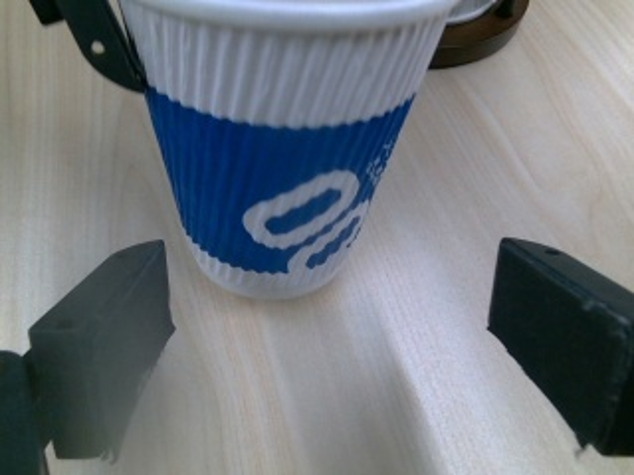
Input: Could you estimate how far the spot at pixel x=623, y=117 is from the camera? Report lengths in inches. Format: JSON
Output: {"value_in": 7.8}
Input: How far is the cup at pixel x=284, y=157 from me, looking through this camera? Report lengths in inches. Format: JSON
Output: {"value_in": 3.6}
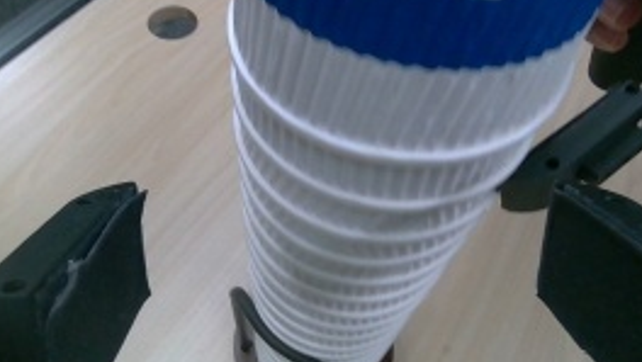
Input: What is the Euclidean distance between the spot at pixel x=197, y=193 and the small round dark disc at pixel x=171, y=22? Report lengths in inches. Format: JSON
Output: {"value_in": 8.0}
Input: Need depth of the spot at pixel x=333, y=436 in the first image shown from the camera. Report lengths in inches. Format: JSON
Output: {"value_in": 5.3}
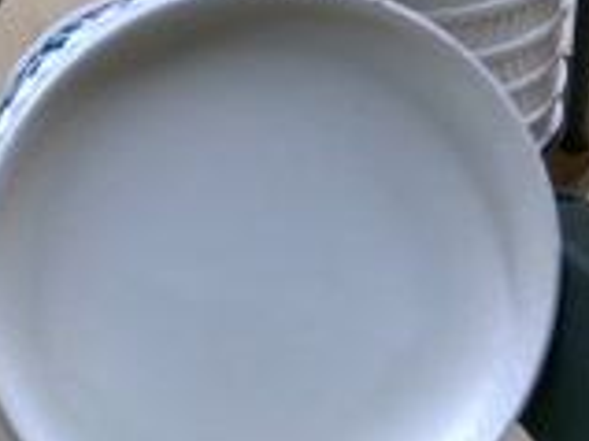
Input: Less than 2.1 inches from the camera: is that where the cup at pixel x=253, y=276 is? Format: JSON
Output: {"value": false}
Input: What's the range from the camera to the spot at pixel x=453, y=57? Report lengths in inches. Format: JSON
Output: {"value_in": 3.1}
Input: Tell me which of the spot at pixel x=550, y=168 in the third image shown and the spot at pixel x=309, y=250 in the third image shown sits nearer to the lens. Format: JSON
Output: {"value": "spot at pixel x=309, y=250 in the third image shown"}
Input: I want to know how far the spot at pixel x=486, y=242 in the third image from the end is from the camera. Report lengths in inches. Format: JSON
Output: {"value_in": 6.6}
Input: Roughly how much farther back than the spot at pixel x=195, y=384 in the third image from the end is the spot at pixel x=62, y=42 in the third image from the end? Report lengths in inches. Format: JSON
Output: {"value_in": 3.0}
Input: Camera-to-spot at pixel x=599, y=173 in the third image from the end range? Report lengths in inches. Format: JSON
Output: {"value_in": 7.2}
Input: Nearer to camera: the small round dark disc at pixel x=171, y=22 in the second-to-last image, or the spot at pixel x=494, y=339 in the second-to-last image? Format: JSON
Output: {"value": "spot at pixel x=494, y=339 in the second-to-last image"}
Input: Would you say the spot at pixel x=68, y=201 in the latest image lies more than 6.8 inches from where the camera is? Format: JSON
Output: {"value": false}
